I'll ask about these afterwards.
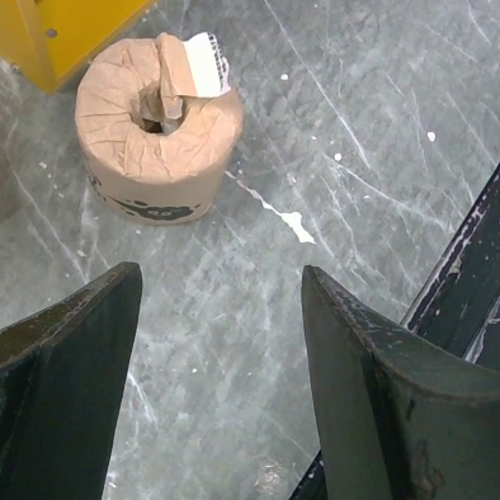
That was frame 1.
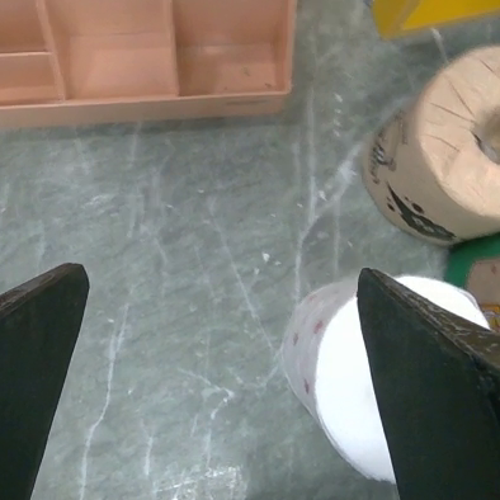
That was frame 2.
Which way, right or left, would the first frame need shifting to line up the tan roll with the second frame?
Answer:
Right
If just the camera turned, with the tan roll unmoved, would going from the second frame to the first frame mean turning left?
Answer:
No
